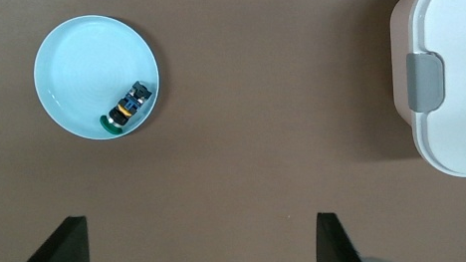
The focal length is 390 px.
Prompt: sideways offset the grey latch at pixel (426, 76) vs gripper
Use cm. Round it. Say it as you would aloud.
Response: Right by twenty-two centimetres.

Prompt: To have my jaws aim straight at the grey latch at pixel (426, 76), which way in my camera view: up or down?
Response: Up.

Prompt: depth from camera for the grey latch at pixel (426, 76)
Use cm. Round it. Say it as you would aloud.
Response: Forty-one centimetres.

